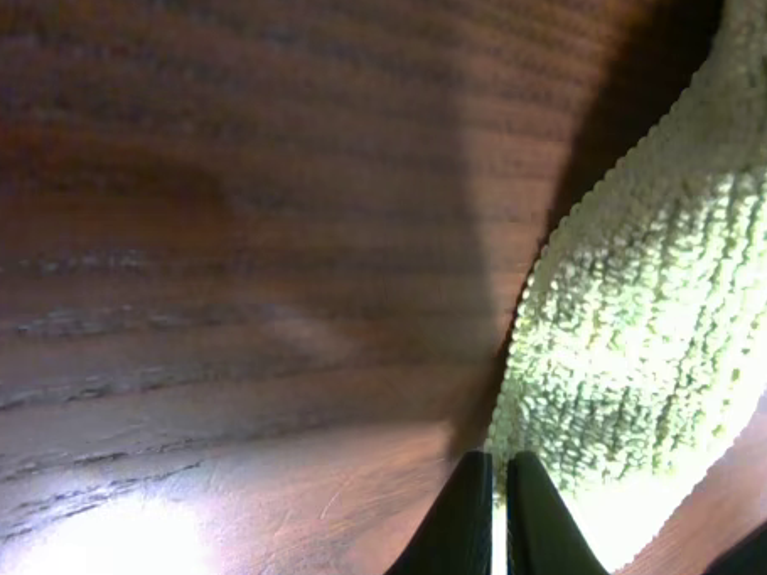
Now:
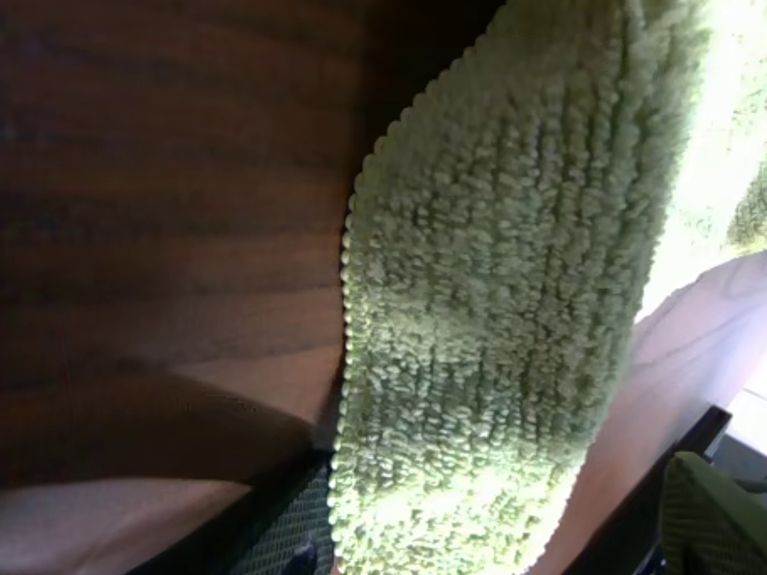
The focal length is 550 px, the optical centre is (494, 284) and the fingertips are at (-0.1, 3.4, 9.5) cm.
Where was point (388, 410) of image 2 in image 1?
[532, 438]
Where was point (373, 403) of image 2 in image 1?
[519, 430]
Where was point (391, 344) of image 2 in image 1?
[545, 377]
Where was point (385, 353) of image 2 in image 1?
[537, 384]
